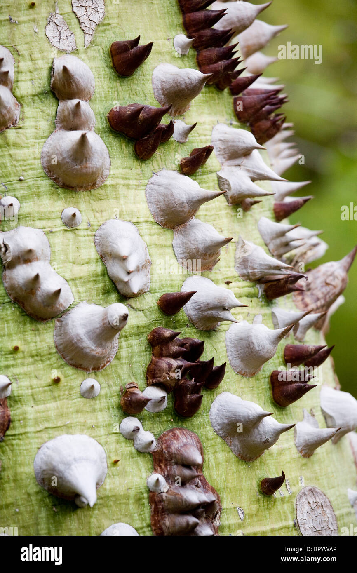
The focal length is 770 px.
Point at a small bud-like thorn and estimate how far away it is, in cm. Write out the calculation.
Position in the image: (136, 119)
Edges: (108, 121), (167, 112)
Size in the image = sqrt((167 - 108)^2 + (121 - 112)^2) = 60 px
Real size: about 2.8 cm
Distance from the camera = focal length * real size / size in the image = 770 * 2.8 / 60 = 35.9 cm
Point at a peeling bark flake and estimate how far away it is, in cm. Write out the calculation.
Position in the image: (314, 513)
Edges: (303, 487), (325, 535)
Size in the image = sqrt((325 - 303)^2 + (535 - 487)^2) = 53 px
Real size: about 2.6 cm
Distance from the camera = focal length * real size / size in the image = 770 * 2.6 / 53 = 37.8 cm
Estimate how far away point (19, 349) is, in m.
0.336
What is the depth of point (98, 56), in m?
0.374
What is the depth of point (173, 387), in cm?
35.1
